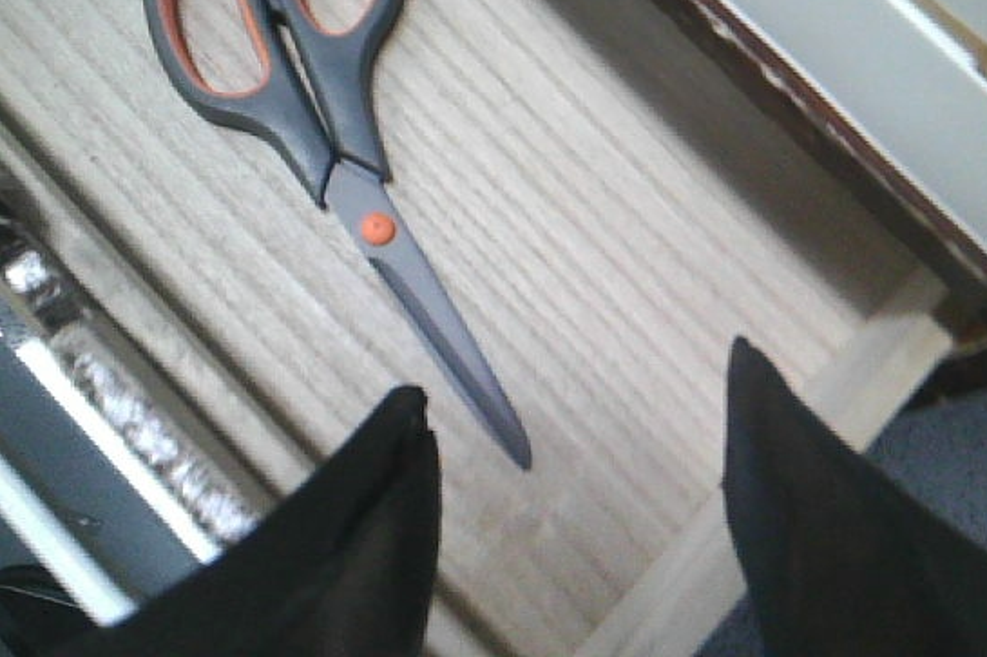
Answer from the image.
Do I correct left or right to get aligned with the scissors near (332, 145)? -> Relative to the end effector, the scissors near (332, 145) falls on the left.
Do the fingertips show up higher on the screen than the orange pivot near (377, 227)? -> Nope.
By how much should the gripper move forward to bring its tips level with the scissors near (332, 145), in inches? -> In the pointing direction, the distance still to close between the jaws and the scissors near (332, 145) is 6.0 inches.
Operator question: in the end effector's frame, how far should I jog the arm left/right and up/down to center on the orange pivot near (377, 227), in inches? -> The in-plane displacement from the gripper axis to the orange pivot near (377, 227) amounts to 2.3 inches to the left and 1.0 inches down.
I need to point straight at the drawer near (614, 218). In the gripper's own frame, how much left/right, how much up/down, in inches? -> In the gripper's own frame, pointing the fingers straight at the drawer near (614, 218) calls for a shift of 0.4 inches to the right and 1.2 inches down.
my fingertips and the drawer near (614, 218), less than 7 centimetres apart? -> nope
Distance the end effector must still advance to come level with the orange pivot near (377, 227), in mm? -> Projected onto the approach axis, the distance from the fingertips to the orange pivot near (377, 227) comes to 136 millimetres.
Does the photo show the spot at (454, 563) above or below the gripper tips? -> The spot at (454, 563) appears below the gripper tips in the photo.
